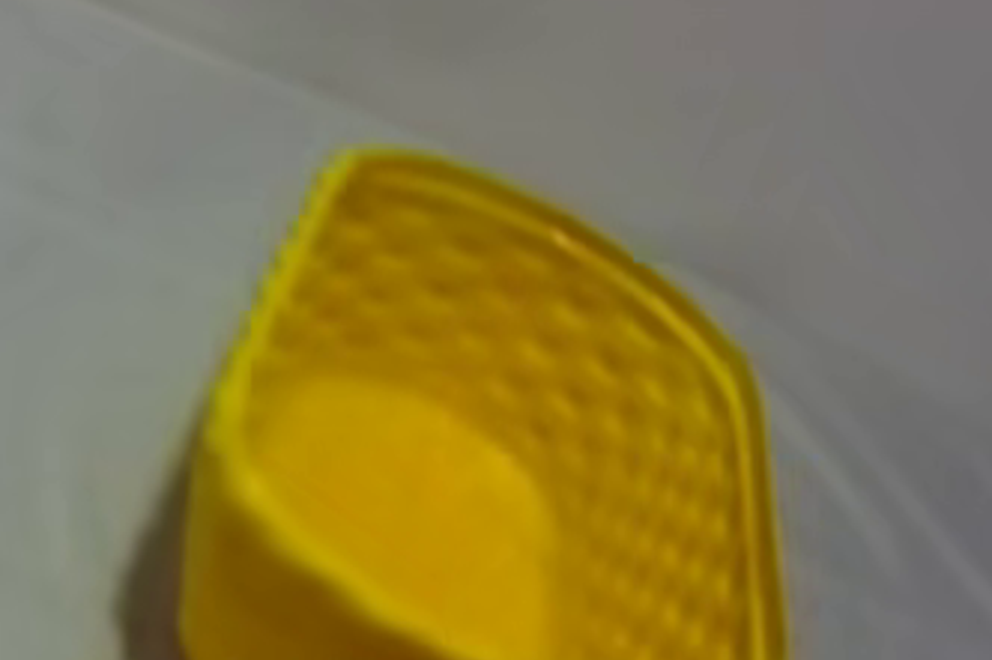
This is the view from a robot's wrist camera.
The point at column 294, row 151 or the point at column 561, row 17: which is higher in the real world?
the point at column 561, row 17

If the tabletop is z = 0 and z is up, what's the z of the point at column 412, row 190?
approximately 9.6 centimeters

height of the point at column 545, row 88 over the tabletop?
approximately 5.7 centimeters

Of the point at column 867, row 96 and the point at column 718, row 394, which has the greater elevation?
the point at column 867, row 96

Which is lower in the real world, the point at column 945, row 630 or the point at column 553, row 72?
the point at column 945, row 630

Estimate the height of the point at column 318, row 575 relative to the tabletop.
approximately 10.7 centimeters

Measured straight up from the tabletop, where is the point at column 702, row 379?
approximately 8.7 centimeters

